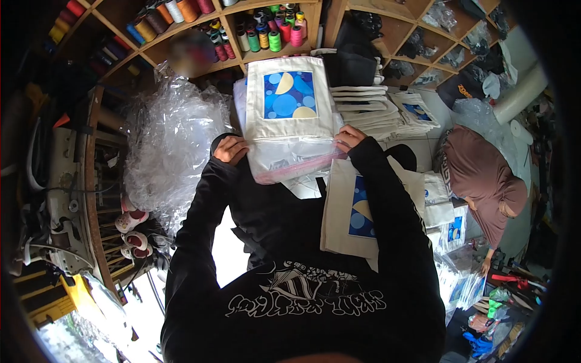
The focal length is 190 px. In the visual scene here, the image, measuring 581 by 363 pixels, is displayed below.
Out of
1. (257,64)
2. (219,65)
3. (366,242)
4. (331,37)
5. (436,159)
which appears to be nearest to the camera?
(366,242)

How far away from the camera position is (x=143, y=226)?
83.1 centimetres

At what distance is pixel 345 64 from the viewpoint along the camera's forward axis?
61.0 centimetres

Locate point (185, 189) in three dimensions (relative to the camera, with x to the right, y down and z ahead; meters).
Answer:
(-0.351, 0.023, 0.629)

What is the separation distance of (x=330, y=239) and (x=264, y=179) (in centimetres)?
23.7

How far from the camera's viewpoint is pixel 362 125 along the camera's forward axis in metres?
0.741

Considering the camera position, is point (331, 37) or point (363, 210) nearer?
point (363, 210)

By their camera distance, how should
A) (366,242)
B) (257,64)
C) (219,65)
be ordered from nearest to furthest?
(366,242) → (257,64) → (219,65)

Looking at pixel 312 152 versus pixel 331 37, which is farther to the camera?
pixel 331 37

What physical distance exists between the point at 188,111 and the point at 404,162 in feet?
2.582

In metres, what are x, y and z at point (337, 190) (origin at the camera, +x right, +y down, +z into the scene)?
(0.144, 0.018, 0.446)

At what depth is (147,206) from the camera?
724 millimetres

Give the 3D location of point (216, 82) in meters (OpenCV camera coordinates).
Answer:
(-0.388, -0.616, 0.966)

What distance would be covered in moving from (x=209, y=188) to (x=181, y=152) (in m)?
0.390

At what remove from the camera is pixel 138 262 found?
2.735ft

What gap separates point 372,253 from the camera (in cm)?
40.2

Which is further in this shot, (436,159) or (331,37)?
(436,159)

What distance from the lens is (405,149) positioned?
479 mm

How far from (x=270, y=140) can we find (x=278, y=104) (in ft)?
0.367

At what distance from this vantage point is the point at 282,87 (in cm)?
50.0

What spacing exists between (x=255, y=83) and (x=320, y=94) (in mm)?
200

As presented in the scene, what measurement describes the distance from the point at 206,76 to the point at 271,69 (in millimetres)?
728

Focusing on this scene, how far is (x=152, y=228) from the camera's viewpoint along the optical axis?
2.819ft
